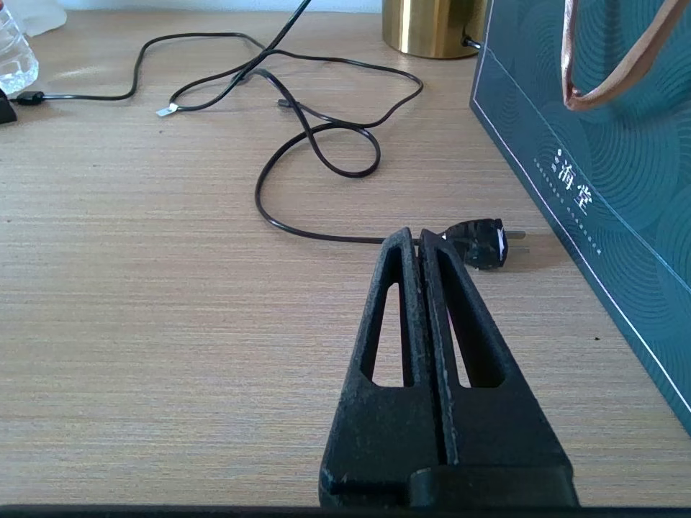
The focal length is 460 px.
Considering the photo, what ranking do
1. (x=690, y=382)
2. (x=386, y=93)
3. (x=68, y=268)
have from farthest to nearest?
1. (x=386, y=93)
2. (x=68, y=268)
3. (x=690, y=382)

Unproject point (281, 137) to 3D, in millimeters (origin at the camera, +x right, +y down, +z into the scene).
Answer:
(-54, -103, 398)

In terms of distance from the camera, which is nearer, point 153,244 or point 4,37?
point 153,244

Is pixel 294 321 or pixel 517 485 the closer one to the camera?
pixel 517 485

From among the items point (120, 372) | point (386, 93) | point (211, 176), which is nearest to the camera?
point (120, 372)

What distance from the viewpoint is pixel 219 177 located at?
14.37 inches

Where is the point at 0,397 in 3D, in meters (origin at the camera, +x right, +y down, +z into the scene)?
(-0.179, 0.072, 0.254)

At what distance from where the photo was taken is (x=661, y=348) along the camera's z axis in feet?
0.743

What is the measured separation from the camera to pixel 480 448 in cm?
6.8

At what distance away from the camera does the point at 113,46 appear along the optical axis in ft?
1.722

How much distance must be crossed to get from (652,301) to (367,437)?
0.219m

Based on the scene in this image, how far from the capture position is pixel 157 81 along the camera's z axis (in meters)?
0.470

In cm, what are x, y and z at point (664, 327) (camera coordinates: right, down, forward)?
(16.0, 3.4, 22.2)

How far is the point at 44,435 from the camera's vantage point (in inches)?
9.38

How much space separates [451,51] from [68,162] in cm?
36.8

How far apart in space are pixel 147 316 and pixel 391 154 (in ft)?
0.703

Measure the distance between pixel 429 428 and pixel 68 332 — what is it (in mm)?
269

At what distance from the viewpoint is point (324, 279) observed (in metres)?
0.293

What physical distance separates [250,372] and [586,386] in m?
0.177

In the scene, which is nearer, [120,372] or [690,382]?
[690,382]

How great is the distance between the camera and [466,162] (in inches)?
14.18

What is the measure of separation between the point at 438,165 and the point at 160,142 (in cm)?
23.1

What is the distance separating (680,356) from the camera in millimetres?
215
